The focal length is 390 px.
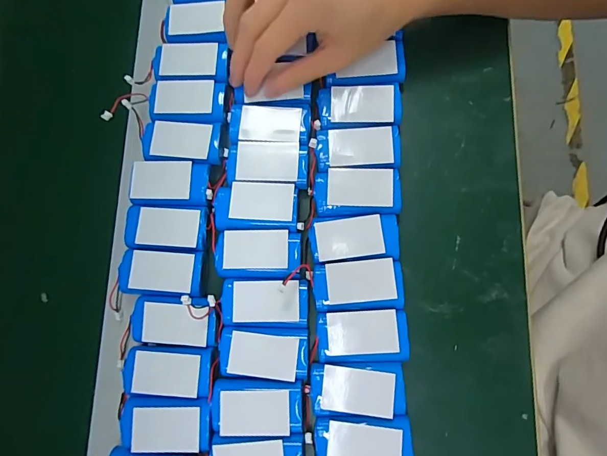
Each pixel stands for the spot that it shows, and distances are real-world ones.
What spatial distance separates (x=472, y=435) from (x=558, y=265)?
8.40 inches

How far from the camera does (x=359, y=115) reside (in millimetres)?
319

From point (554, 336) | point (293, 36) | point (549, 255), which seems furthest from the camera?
point (549, 255)

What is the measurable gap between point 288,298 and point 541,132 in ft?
3.311

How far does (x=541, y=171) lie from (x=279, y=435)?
100.6cm

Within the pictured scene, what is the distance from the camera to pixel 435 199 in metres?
0.321

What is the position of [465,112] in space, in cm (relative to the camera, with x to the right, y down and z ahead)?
(13.6, -9.7, 33.1)

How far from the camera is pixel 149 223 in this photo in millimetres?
317

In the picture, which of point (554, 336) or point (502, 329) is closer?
point (502, 329)

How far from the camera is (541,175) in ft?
3.312

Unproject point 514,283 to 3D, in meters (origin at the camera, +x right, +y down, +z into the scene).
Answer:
(0.162, 0.043, 0.302)

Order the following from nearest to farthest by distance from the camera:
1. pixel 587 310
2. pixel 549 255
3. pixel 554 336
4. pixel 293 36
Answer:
pixel 293 36 → pixel 587 310 → pixel 554 336 → pixel 549 255

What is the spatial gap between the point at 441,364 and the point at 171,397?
202mm

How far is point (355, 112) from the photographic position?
0.320 metres

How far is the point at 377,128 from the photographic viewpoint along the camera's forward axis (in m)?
0.317

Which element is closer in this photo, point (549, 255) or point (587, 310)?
point (587, 310)

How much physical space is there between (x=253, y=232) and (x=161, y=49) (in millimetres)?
187

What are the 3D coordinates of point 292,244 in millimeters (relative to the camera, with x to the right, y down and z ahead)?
(-9, 13, 309)

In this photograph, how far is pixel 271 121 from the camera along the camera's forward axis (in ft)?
1.069

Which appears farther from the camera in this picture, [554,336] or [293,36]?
[554,336]

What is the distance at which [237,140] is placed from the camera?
1.070 feet

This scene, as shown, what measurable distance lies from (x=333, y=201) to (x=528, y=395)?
20.3 centimetres

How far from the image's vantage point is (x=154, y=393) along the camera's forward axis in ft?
0.960
